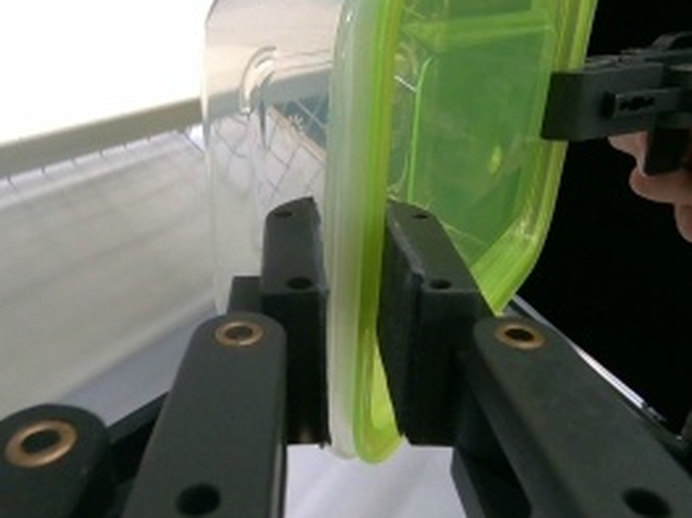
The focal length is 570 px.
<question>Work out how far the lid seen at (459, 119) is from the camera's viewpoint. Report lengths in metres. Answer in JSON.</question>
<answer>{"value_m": 0.196}</answer>
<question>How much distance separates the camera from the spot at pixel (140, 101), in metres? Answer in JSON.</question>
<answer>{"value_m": 0.497}</answer>
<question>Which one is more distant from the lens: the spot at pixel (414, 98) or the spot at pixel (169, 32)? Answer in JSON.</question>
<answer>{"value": "spot at pixel (169, 32)"}</answer>
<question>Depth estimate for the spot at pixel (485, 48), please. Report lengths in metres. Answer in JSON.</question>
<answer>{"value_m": 0.189}</answer>
